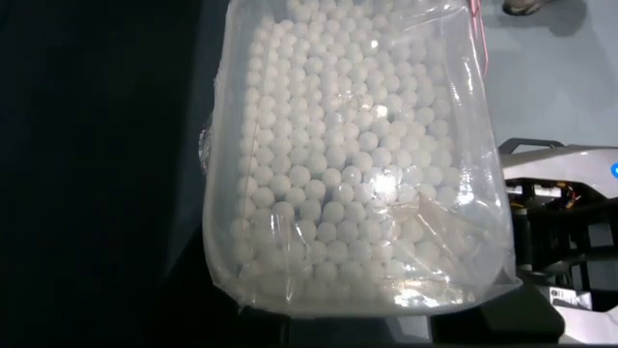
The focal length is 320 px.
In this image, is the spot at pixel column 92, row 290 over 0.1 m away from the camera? Yes.
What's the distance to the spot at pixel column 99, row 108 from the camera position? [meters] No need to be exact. 0.22 m.
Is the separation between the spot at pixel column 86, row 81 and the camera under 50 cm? Yes.
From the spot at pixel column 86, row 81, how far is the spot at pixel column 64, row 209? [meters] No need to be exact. 0.09 m.
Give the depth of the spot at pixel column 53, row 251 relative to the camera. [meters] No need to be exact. 0.19 m.
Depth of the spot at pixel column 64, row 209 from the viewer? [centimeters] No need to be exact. 20 cm.
